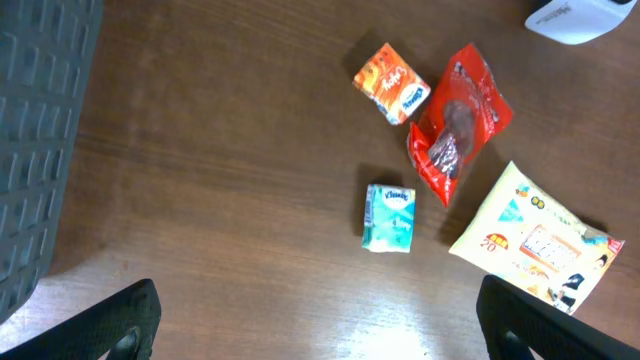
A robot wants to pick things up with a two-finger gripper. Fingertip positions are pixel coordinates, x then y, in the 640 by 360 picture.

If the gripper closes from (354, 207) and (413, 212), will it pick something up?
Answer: Yes

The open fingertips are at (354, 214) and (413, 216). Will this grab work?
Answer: Yes

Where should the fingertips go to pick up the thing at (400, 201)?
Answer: [[348, 216], [417, 223]]

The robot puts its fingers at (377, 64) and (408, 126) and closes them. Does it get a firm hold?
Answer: No

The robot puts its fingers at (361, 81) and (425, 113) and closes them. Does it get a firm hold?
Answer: No

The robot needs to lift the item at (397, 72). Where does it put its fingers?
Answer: [[369, 124], [419, 71]]

